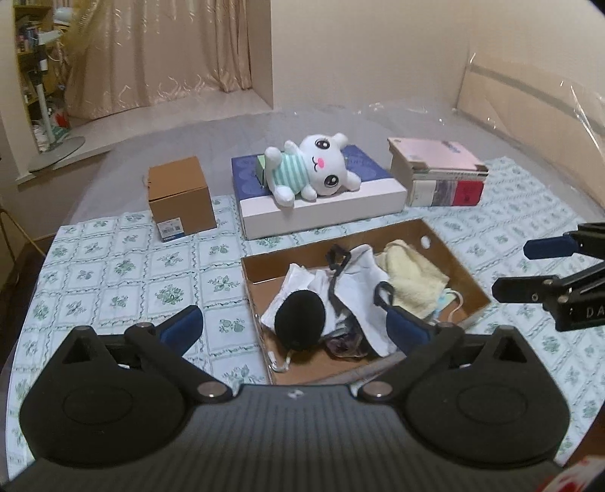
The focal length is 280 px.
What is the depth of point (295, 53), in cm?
111.5
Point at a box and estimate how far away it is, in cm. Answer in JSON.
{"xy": [179, 195], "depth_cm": 50.5}
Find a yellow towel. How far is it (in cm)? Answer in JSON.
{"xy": [414, 293], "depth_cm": 36.4}
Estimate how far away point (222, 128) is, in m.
1.050
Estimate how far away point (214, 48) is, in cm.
153.6
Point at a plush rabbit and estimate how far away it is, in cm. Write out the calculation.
Pixel: (312, 170)
Endpoints: (266, 179), (344, 160)
Apparent size = √((344 − 266)² + (179 − 160)²) = 80 px
Physical size ≈ 15.7 cm
Depth = focal length × physical size / apparent size = 280 × 15.7 / 80 = 55.0 cm
